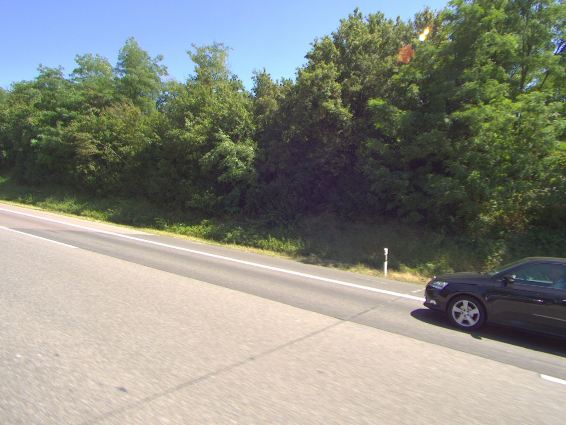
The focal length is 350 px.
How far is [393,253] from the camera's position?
52.3ft

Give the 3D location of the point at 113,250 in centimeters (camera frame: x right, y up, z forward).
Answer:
(-535, -116, 1138)

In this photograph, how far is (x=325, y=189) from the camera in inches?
800

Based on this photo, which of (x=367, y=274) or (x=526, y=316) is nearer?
(x=526, y=316)

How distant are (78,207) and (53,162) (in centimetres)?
1018

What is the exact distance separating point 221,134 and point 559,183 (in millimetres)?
18780

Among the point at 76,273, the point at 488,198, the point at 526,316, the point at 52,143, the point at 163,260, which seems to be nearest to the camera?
the point at 526,316

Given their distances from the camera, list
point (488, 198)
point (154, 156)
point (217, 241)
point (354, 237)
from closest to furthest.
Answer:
point (488, 198) → point (354, 237) → point (217, 241) → point (154, 156)

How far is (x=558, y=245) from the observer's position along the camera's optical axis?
43.8 ft

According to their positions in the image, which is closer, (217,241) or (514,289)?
(514,289)

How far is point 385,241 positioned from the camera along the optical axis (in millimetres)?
16450

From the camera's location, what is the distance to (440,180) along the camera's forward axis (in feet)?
50.5

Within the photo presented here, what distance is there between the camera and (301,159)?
2475 cm

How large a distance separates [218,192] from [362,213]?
10.3 metres

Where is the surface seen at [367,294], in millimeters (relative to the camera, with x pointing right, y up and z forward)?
(2115, -1963, 8538)

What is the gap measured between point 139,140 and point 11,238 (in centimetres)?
1984

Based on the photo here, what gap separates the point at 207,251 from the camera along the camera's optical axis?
14.3 meters

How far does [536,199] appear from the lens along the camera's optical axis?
547 inches

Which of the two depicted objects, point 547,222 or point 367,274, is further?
point 547,222

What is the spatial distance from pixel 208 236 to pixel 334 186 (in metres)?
7.79

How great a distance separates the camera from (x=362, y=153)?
18265 mm

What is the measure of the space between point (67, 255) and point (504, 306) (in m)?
10.1

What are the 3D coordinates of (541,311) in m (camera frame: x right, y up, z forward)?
(4.18, -1.53, 5.35)
